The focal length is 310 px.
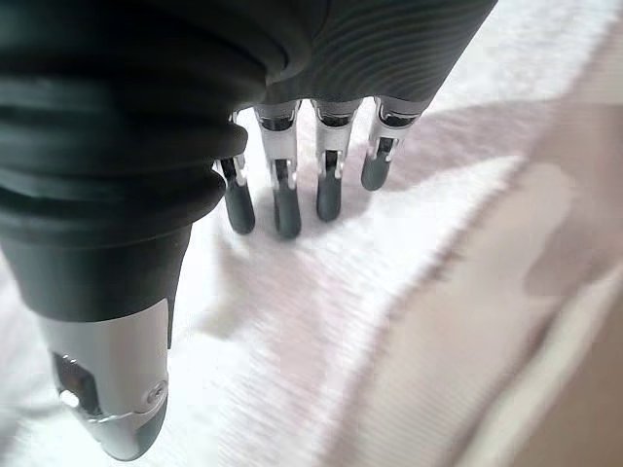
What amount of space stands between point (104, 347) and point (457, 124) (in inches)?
6.76

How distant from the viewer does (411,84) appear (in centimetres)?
9.6

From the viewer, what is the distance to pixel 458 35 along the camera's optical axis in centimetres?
7.7

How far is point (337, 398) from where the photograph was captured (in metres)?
0.166

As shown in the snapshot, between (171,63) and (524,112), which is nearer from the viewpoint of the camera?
(171,63)

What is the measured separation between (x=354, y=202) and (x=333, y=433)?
0.421ft

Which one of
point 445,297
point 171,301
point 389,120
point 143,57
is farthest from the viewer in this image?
point 445,297

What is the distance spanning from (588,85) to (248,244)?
0.641ft

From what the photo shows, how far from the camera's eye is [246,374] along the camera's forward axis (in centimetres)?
15.6

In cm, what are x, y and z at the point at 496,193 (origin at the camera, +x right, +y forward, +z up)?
(10.3, 16.1, 2.9)

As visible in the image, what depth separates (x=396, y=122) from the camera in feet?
0.399

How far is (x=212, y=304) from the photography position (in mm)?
166

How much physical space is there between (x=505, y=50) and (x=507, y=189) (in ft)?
0.226

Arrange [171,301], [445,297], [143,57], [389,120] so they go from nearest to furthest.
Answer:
[143,57], [171,301], [389,120], [445,297]

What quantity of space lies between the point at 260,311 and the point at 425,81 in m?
0.121

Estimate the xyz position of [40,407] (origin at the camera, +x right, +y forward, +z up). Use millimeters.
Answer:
(-162, 194, -100)

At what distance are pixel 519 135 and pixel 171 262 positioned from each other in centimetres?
17.3

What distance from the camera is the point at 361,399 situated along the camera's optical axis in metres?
0.175

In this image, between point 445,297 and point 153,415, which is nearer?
point 153,415

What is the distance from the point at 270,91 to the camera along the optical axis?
0.332 ft

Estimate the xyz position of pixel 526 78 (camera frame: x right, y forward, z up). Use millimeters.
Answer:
(111, 150, 83)

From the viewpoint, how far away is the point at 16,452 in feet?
0.628
